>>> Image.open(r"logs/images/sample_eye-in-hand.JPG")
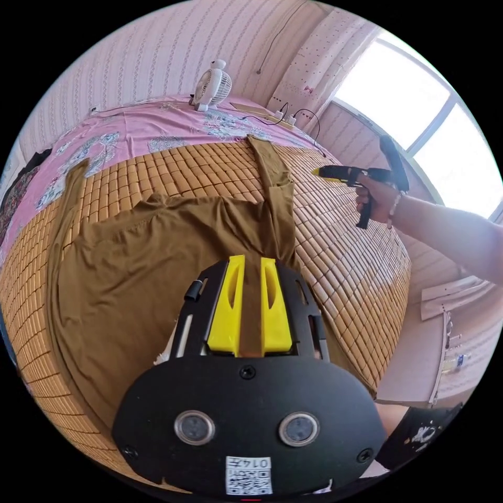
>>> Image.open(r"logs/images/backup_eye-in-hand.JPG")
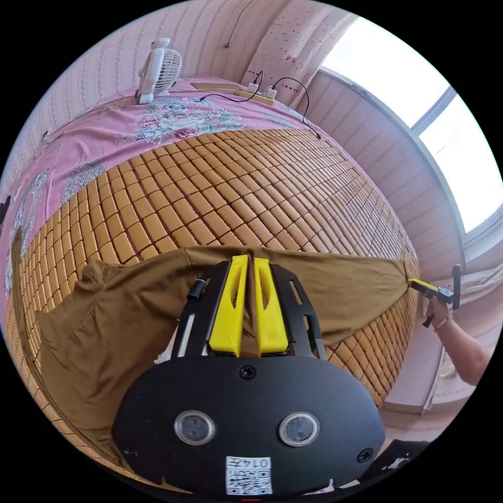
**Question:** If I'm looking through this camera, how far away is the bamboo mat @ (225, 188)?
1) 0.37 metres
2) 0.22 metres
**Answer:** 2) 0.22 metres

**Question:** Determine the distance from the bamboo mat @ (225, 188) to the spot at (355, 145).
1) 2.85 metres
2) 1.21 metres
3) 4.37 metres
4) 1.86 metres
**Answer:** 2) 1.21 metres

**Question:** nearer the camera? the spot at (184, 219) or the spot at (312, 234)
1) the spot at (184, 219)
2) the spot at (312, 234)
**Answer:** 1) the spot at (184, 219)

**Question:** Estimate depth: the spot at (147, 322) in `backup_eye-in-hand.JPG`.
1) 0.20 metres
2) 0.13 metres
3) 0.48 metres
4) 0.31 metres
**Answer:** 2) 0.13 metres

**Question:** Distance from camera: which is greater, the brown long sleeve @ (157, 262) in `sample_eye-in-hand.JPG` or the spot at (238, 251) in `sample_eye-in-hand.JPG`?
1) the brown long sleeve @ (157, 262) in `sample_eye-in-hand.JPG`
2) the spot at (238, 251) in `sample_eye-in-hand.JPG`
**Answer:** 2) the spot at (238, 251) in `sample_eye-in-hand.JPG`

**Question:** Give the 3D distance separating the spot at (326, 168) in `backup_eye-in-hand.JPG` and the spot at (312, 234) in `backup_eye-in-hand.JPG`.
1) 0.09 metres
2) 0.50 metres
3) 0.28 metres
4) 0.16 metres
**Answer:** 3) 0.28 metres

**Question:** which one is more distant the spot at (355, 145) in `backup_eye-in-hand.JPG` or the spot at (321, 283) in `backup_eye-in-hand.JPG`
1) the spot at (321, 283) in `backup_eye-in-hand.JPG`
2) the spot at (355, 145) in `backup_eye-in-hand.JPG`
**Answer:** 2) the spot at (355, 145) in `backup_eye-in-hand.JPG`

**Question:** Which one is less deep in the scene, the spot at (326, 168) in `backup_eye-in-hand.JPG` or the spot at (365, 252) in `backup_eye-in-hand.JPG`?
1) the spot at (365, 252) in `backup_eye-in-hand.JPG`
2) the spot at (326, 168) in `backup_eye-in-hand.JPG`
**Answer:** 1) the spot at (365, 252) in `backup_eye-in-hand.JPG`

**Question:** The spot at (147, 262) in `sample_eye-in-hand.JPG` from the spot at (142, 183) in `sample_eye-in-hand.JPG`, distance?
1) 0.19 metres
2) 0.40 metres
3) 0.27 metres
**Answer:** 1) 0.19 metres

